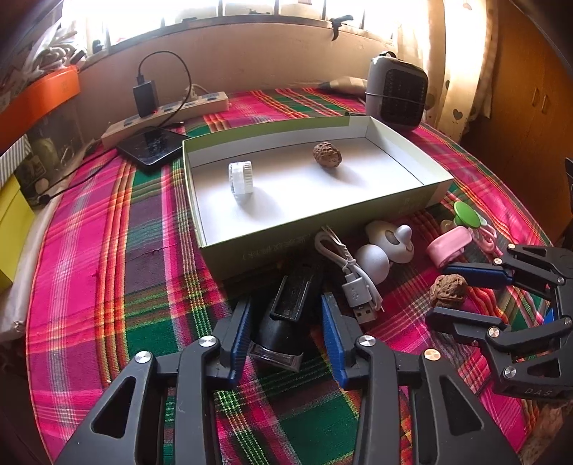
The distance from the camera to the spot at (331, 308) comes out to 3.9 in.
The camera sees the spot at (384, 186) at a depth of 8.1 in.
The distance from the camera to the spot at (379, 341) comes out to 2.9 in.
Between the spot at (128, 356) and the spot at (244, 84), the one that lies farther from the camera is the spot at (244, 84).
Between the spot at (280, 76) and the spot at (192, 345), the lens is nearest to the spot at (192, 345).
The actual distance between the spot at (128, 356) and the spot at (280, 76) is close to 25.1 in.
